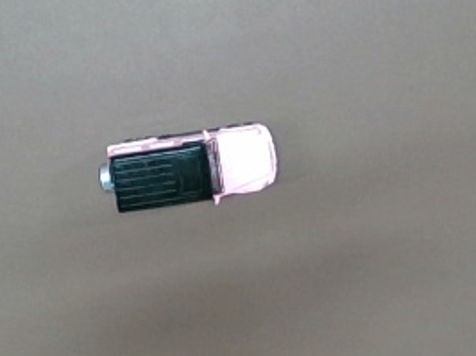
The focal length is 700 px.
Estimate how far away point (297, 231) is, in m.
0.562
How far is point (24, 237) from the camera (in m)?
0.554
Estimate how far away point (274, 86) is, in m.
0.543
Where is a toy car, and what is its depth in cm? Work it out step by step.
Location: (165, 170)
Opposite edges: (183, 134), (192, 201)
Size in the image = sqrt((192 - 183)^2 + (201 - 134)^2) = 68 px
True size: about 5.2 cm
Distance = focal length * true size / size in the image = 700 * 5.2 / 68 = 53.5 cm
